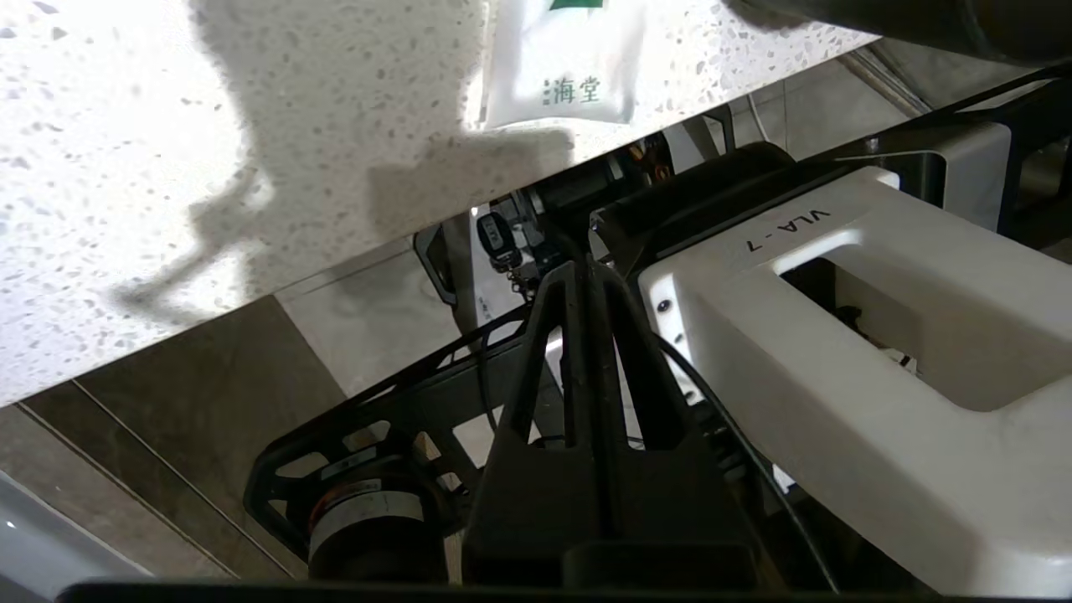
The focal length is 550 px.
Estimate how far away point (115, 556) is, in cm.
59.3
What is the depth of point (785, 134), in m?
1.304
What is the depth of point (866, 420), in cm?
24.1
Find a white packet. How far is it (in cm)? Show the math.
Pixel: (559, 72)
Endpoints: (490, 64), (638, 64)
Apparent size = 638 − 490 = 148 px
Real size ≈ 5.8 cm
Depth = focal length × real size ÷ apparent size = 550 × 5.8 ÷ 148 = 21.6 cm
